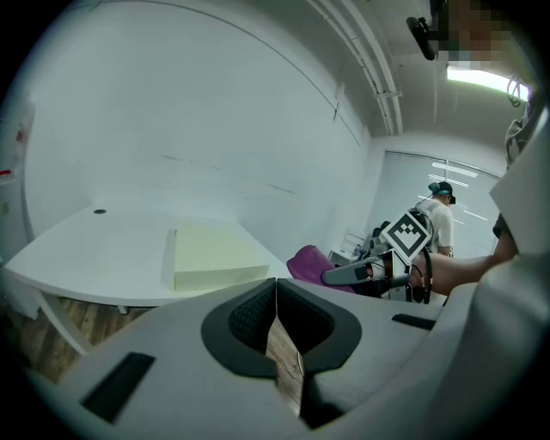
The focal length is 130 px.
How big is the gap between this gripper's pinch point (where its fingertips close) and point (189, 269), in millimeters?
264

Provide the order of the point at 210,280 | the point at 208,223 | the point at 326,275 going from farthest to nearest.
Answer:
the point at 208,223 → the point at 210,280 → the point at 326,275

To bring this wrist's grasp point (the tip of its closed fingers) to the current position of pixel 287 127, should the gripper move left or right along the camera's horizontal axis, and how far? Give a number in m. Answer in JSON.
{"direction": "right", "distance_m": 0.090}

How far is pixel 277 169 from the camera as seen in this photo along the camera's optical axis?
1.019m

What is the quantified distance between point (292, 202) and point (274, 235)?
0.362 m

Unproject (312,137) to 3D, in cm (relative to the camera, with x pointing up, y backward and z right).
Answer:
(82.4, -115.5, 36.8)

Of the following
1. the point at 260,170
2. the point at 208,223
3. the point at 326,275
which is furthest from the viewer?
the point at 260,170

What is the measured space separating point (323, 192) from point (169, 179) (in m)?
1.495

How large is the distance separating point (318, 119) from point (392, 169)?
206.5 centimetres

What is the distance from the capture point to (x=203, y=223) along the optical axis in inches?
26.57

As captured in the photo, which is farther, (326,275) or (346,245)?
(346,245)

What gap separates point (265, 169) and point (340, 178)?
1264mm

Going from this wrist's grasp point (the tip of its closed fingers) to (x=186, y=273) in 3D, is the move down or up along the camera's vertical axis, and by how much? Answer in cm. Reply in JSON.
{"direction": "down", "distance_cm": 7.4}

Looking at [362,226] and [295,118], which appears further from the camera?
[362,226]

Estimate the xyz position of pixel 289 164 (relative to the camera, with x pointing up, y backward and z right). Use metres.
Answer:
(0.474, -1.078, 0.117)

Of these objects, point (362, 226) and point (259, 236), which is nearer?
point (259, 236)

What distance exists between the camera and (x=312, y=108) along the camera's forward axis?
105.3 centimetres

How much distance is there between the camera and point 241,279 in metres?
0.346

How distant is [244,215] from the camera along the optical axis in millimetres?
953

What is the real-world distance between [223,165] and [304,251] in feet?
2.488

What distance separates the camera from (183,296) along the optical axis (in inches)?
9.55

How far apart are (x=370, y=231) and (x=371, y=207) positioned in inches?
18.78

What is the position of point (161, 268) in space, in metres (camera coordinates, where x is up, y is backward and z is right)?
(-0.144, -0.289, -0.331)

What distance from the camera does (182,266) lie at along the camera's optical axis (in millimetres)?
257

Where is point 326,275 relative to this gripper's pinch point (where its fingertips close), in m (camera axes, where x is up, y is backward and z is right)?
(-0.048, -0.104, 0.082)

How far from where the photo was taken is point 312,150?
120.8 cm

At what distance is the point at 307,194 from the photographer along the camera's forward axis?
133.1 centimetres
